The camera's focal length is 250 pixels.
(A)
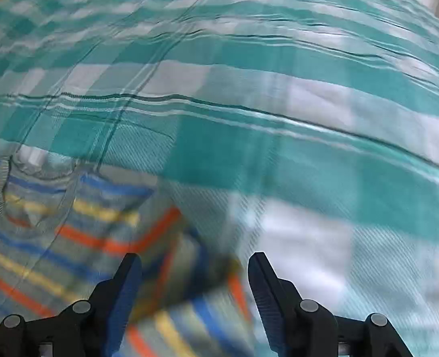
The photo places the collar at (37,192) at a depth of 0.237 m.
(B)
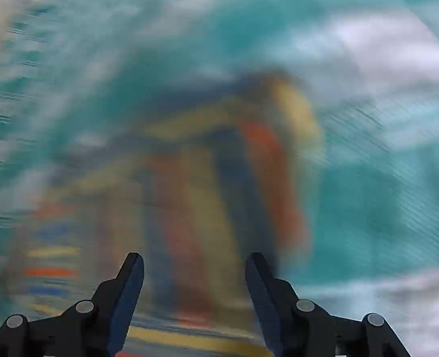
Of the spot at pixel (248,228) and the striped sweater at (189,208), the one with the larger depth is the striped sweater at (189,208).
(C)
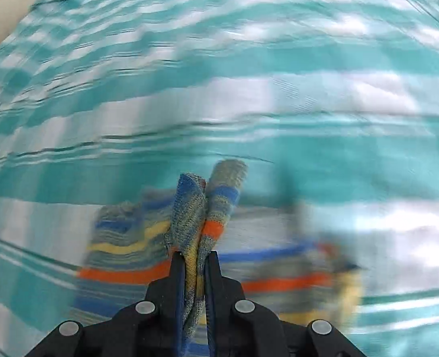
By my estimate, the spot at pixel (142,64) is 0.392 m from the camera.
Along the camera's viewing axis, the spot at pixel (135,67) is 0.394 m out.
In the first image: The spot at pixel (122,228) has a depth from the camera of 0.205 m.
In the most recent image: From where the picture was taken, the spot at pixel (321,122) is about 0.222 m away.
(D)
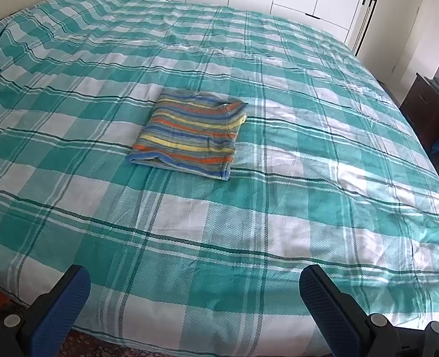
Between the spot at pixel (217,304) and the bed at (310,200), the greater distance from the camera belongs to the bed at (310,200).
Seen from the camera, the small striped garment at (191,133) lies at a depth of 0.485 m.
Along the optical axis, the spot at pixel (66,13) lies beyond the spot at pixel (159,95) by 0.213 m.
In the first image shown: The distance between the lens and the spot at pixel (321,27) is 0.357 m.
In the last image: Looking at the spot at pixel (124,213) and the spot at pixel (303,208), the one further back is the spot at pixel (303,208).
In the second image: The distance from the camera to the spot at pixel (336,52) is 0.136 m.
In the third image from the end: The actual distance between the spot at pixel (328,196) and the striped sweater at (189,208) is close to 0.089 m.
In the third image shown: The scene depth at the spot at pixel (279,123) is 0.236 m.
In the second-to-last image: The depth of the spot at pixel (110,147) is 0.292 m.
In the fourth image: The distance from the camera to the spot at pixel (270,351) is 0.269 m.
